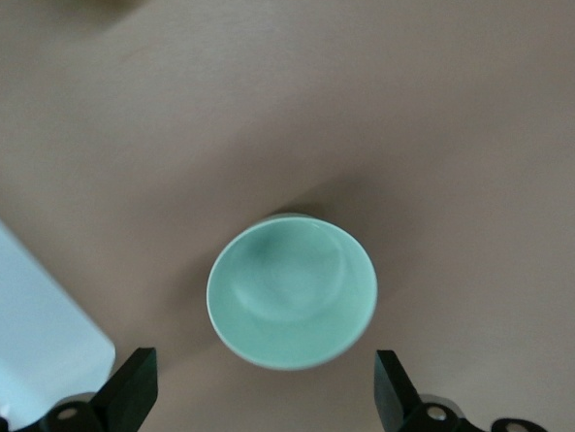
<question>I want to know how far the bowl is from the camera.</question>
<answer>around 30.8 cm</answer>
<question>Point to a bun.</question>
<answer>not in the image</answer>
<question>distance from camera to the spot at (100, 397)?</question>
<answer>around 11.6 cm</answer>
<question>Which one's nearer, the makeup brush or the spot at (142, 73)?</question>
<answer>no makeup brush visible</answer>
